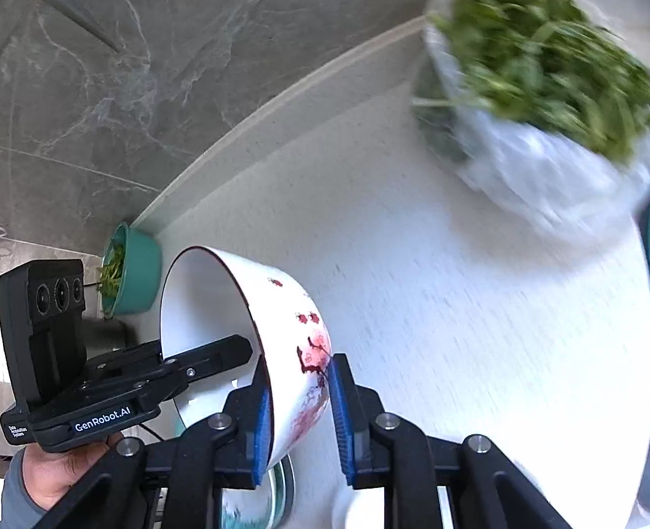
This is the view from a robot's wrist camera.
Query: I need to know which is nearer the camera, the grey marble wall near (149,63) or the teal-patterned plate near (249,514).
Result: grey marble wall
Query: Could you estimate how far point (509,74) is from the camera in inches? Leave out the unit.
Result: 4.8
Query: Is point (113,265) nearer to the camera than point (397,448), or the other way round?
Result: point (397,448)
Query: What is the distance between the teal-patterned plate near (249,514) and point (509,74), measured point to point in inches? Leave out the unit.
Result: 17.5
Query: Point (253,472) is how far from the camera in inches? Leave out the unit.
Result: 2.2
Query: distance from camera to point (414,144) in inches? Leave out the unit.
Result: 10.0
